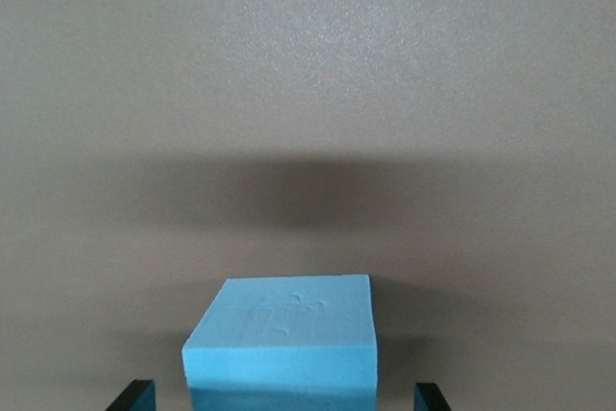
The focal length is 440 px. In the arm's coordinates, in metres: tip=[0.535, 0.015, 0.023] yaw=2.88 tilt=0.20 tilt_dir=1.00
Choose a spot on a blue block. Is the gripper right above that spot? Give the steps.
Blue block: at (284, 384)
Where the gripper would land: (286, 390)
Offset right in the image ≈ 0.004 m
Offset up in the image ≈ 0.023 m
Image right, in the arm's axes = (cos(yaw), sin(yaw)) = (cos(2.88), sin(2.88)) = (-0.966, 0.259)
Image up, in the arm's axes = (-sin(yaw), cos(yaw)) = (-0.259, -0.966)
Move = offset right * image right + offset up * image up = 0.004 * (-0.966, 0.259) + 0.023 * (-0.259, -0.966) = (-0.010, -0.021) m
Target = tip + move = (0.535, 0.015) + (-0.010, -0.021) = (0.525, -0.006) m
Distance to move = sqrt((-0.010)^2 + (-0.021)^2) = 0.023 m
Lined up (within 0.02 m)? 0.023 >= 0.02, so no
